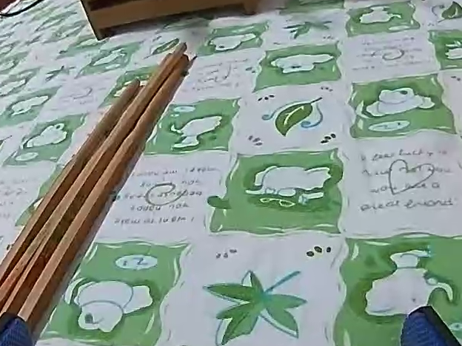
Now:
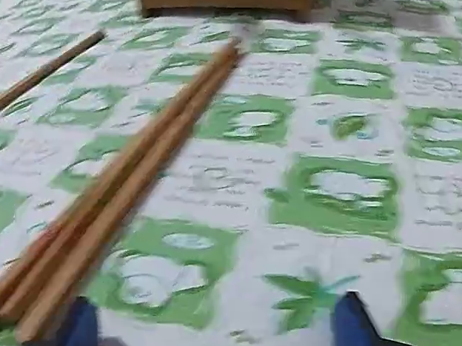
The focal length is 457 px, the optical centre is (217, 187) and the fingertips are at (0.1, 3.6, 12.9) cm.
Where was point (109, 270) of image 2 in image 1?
[68, 300]
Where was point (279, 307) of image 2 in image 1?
[222, 316]
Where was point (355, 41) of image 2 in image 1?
[302, 24]
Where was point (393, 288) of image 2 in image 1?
[336, 282]
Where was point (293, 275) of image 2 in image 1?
[236, 282]
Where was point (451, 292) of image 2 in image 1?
[398, 278]
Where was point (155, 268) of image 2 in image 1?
[109, 292]
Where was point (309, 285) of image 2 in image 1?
[251, 289]
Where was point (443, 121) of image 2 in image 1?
[392, 93]
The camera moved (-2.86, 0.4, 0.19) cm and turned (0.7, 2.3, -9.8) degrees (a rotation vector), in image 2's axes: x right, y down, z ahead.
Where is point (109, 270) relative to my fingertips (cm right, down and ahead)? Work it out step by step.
Match in image 1: (68, 300)
Lens distortion: too large to triangulate
Estimated depth: about 14.6 cm
Right of the camera: about -3.6 cm
Down from the camera: about 2.7 cm
Offset = (right, down, depth) - fingertips = (-3.6, 2.7, 14.6) - (0.1, 3.6, 12.9) = (-3.7, -0.9, 1.7) cm
Between the fingers? no
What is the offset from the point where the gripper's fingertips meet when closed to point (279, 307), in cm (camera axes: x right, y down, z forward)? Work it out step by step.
Match in image 1: (222, 316)
Lens distortion: small
Corrected for the turn = (222, 316) rotated by (-0.7, -2.3, 9.8) degrees = (181, 320)
Disparity in x = 181 - 279 = -98 px
Pixels from centre = 181 - 217 = -36 px
Depth = (focal length * move right - pixels from centre * move ahead) / disparity = (457 * (-2.86) - (-36) * 0.19) / (-98) = (-1307.02 - (-6.84)) / (-98) = -1300.18 / (-98) = 13.3 cm
Right of the camera = (x - centre x) * depth / focal length = (279 - 217) * 13.3 / 457 = 1.8 cm
Down from the camera = (y - centre y) * depth / focal length = (307 - 187) * 13.3 / 457 = 3.5 cm
Offset = (right, down, depth) - fingertips = (1.8, 3.5, 13.3) - (0.1, 3.6, 12.9) = (1.7, -0.1, 0.4) cm
Between the fingers? yes
